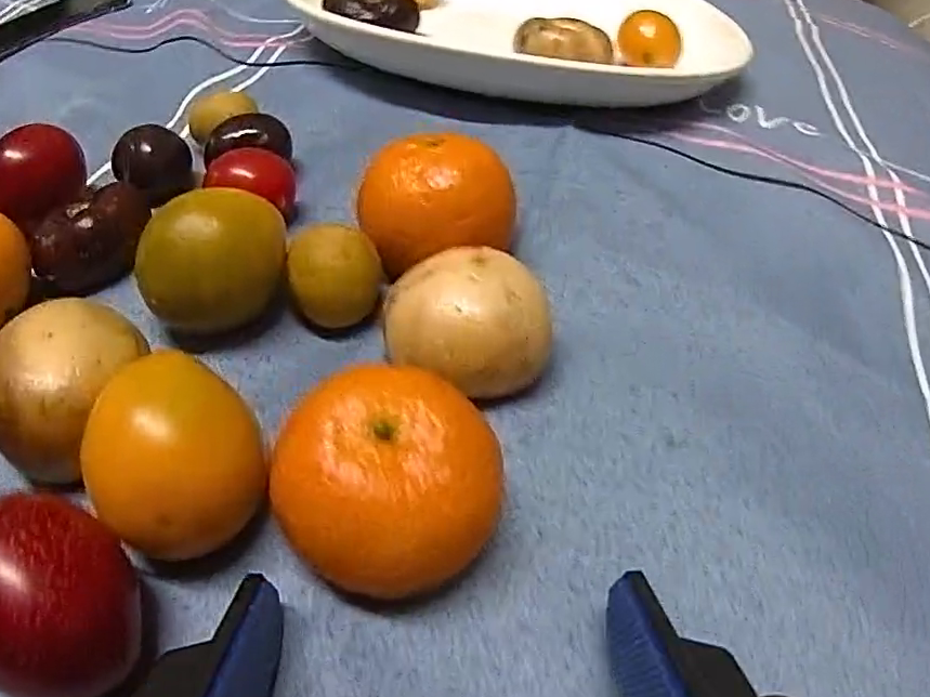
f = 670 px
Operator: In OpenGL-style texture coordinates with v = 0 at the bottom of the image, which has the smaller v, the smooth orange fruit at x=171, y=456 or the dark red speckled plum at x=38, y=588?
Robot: The dark red speckled plum
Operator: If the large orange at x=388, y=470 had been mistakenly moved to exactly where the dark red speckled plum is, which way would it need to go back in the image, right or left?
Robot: Right
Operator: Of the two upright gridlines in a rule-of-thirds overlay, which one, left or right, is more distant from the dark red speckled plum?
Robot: Right
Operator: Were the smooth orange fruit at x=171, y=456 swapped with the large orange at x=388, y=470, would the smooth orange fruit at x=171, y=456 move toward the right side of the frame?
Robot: Yes
